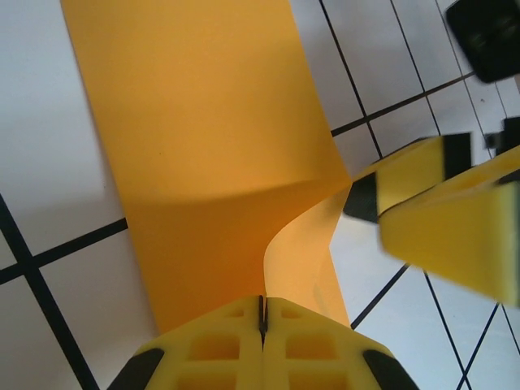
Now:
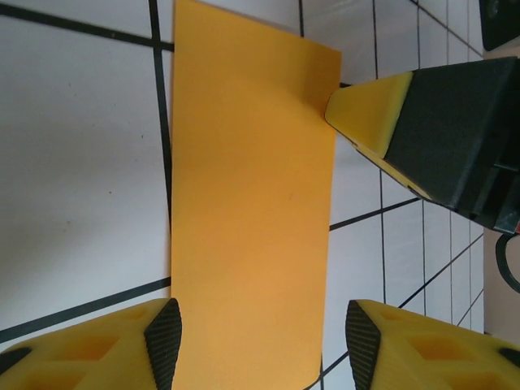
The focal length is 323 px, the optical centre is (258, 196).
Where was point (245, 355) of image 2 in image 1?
hidden
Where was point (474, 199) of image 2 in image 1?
moved
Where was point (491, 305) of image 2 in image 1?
out of view
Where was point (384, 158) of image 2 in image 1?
moved
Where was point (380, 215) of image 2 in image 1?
[366, 125]
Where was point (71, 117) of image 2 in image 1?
out of view
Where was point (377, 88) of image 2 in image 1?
moved
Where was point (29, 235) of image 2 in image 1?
out of view
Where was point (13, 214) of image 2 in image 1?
out of view
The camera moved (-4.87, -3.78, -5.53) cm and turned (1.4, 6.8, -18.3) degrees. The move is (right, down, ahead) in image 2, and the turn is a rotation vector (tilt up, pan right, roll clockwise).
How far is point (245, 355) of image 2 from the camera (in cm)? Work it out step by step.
In image 1: hidden, so can't triangulate
Estimated depth ≈ 17.1 cm
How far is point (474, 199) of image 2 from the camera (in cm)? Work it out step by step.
In image 1: it moved, so can't triangulate
Estimated depth ≈ 13.1 cm
